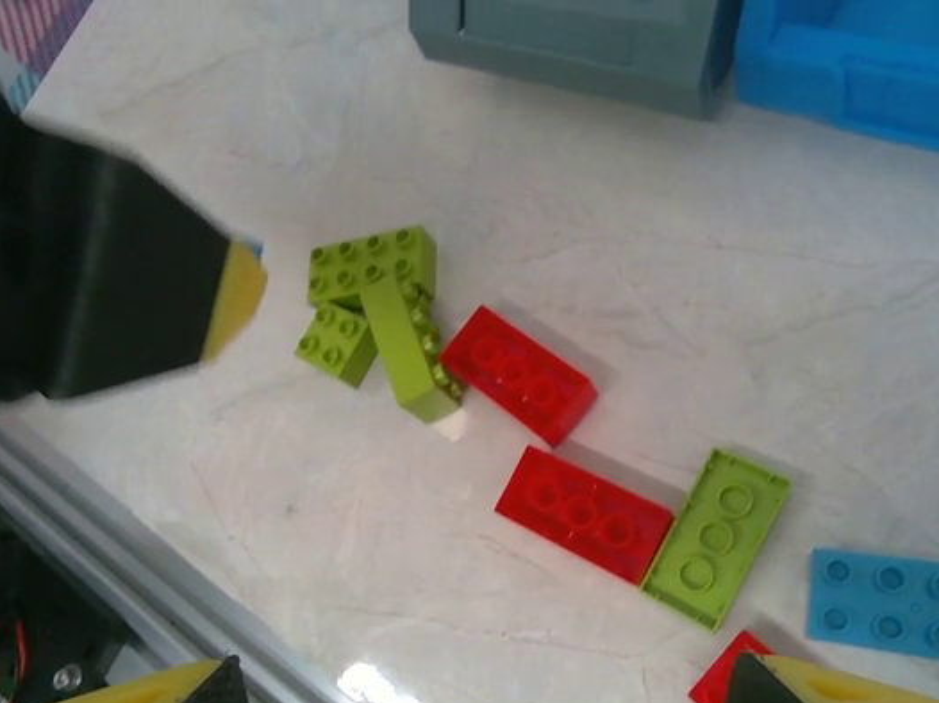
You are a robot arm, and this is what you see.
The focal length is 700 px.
The actual length of the green square at (709,548) is close to 6.2 cm.
The z-distance from the camera to the green square at (709,548) is 26.5 cm.
The real-world width of the green square at (709,548) is close to 3.1 cm.
